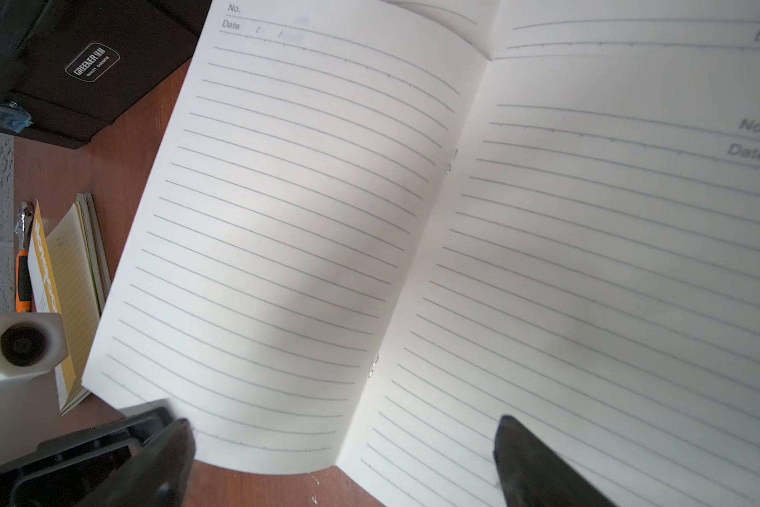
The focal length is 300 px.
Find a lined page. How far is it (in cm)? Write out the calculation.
Pixel: (311, 137)
Edges: (149, 178), (405, 273)
Span in pixels = √((405 − 149)² + (273 − 178)²) = 273 px
True span ≈ 15.5 cm
Distance = focal length × true span ÷ span in pixels = 300 × 15.5 ÷ 273 = 17.0 cm
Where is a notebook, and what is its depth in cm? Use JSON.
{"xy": [439, 238], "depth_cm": 15.5}
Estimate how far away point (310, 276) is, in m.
0.15
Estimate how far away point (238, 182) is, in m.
0.16
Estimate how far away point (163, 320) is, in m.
0.16
